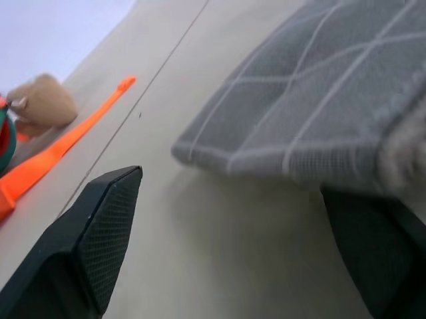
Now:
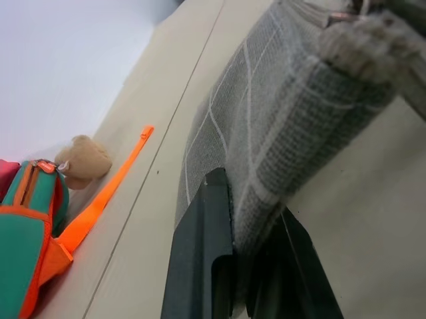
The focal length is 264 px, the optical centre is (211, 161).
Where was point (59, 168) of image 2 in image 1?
[13, 104]
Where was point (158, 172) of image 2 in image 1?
[140, 115]
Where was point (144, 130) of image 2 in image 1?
[123, 81]
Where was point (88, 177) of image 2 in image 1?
[46, 124]
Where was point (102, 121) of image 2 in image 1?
[66, 78]
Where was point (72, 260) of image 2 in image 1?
[13, 208]
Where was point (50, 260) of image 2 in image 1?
out of view
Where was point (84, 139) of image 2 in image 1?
[50, 78]
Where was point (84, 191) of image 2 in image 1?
[38, 140]
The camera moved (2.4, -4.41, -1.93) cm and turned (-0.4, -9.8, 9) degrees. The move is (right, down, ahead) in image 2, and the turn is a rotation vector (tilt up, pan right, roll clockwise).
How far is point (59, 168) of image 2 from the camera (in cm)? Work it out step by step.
In image 1: (13, 104)
Lens distortion: small
Without the rotation = (13, 104) rotated by (0.4, 9.8, -9) degrees = (70, 133)
Parallax in y = 133 - 168 = -35 px
Pixels from centre = 133 - 161 = -28 px
Depth = (focal length × move down - pixels from centre × move ahead) / parallax = (264 × (-4.41) - (-28) × (-1.93)) / (-35) = (-1164.24 - 54.04) / (-35) = -1218.28 / (-35) = 34.8 cm
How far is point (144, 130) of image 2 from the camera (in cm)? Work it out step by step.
In image 1: (123, 81)
Lens distortion: small
Without the rotation = (123, 81) rotated by (0.4, 9.8, -9) degrees = (160, 93)
Parallax in y = 93 - 130 = -37 px
Pixels from centre = 93 - 161 = -68 px
Depth = (focal length × move down - pixels from centre × move ahead) / parallax = (264 × (-4.41) - (-68) × (-1.93)) / (-37) = (-1164.24 - 131.24) / (-37) = -1295.48 / (-37) = 35.0 cm
